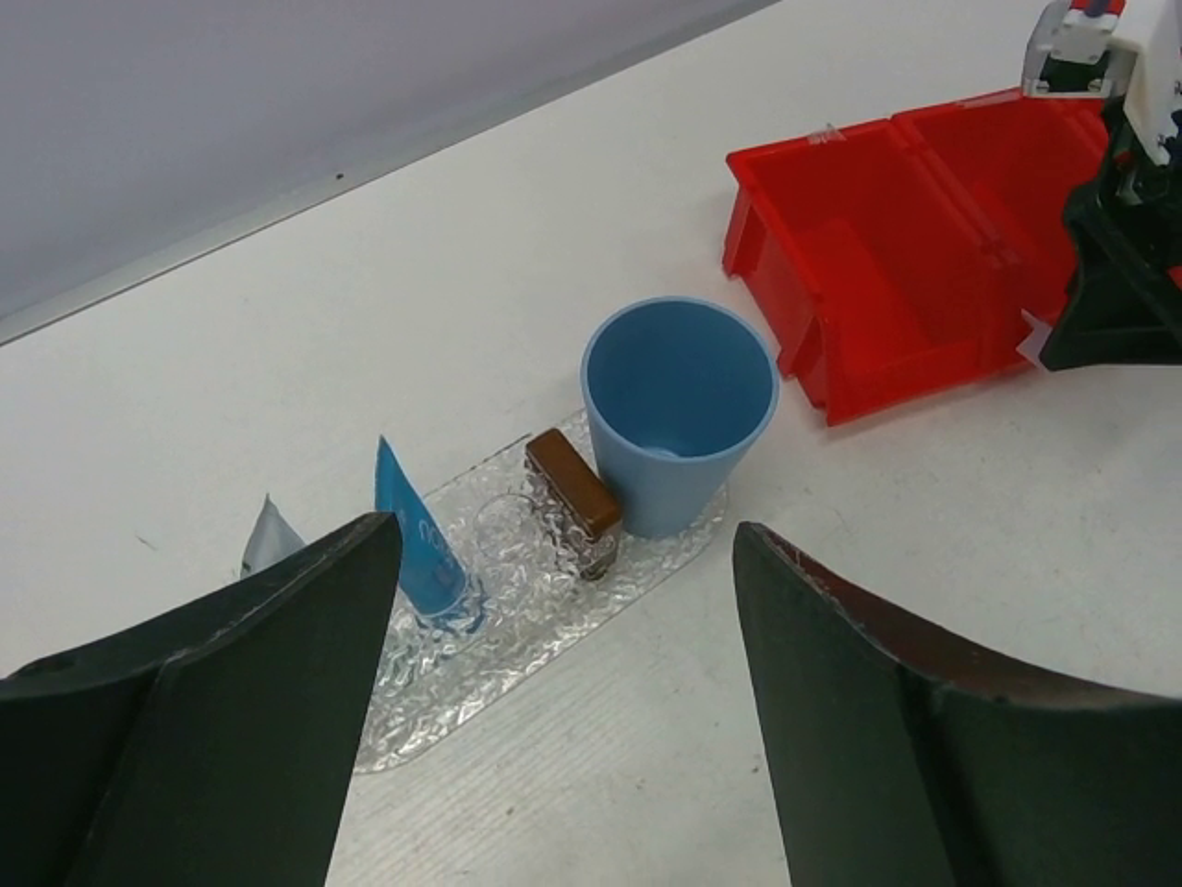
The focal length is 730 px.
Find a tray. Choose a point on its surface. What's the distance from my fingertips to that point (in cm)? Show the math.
Where the fingertips would meet: pixel (562, 535), depth ≈ 14.9 cm
Tray: pixel (499, 647), depth ≈ 39.1 cm
Ahead = object depth − fingertip depth = 39.1 − 14.9 = 24.2 cm
Right of the fingertips ≈ -4.2 cm
Down from the fingertips ≈ 8.8 cm
Total distance = √(ahead² + right² + down²) = √(24.2² + (-4.2)² + 8.8²) = 26.1 cm
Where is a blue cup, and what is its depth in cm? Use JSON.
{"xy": [678, 416], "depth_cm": 41.1}
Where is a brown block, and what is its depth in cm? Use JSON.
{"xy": [573, 499], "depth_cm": 34.7}
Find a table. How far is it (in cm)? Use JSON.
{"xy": [922, 555], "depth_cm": 42.2}
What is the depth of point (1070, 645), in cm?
39.9
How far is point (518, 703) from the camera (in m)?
0.38
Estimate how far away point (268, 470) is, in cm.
44.2
